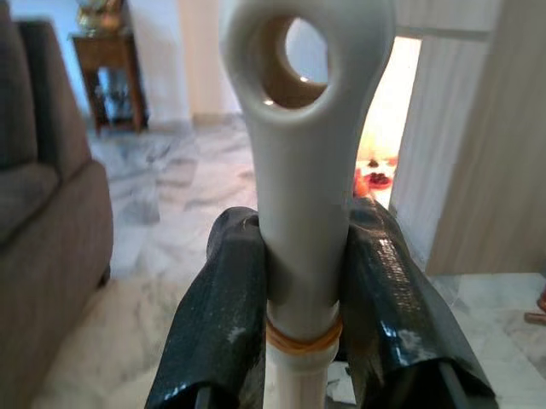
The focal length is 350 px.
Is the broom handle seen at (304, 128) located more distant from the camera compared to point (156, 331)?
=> no
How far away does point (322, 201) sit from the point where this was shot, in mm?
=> 69mm
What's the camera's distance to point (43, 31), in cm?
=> 87cm
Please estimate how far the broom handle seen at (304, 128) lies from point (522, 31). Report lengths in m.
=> 1.05m
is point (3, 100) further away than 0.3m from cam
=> yes
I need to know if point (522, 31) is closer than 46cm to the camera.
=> no
